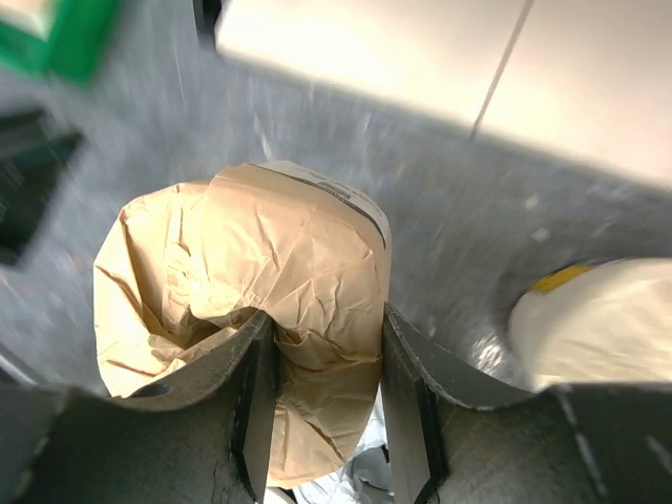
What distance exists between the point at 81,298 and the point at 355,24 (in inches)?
14.56

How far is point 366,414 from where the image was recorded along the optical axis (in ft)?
0.429

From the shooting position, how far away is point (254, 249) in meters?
0.117

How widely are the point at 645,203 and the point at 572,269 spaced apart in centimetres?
7.9

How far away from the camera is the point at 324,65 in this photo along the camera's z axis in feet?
1.070

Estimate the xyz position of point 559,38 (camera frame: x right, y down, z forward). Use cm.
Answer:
(15.6, -14.9, 28.2)

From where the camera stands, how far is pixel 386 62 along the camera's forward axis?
1.026 feet

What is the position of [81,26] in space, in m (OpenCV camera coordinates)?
(-0.235, -0.210, 0.377)

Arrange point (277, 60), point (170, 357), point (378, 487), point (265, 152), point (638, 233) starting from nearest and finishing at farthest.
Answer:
point (170, 357) < point (378, 487) < point (638, 233) < point (277, 60) < point (265, 152)

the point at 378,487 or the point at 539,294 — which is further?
the point at 539,294

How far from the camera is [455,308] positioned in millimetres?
321

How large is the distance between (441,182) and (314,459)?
0.248m

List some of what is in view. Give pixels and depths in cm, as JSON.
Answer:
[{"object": "tan roll", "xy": [242, 252], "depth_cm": 11.8}]

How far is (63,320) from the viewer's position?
0.423 meters

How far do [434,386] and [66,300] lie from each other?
45.8 cm

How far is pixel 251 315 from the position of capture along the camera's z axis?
123 millimetres

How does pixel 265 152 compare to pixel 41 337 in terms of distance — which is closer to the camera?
pixel 265 152

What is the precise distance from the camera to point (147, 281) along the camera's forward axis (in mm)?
135
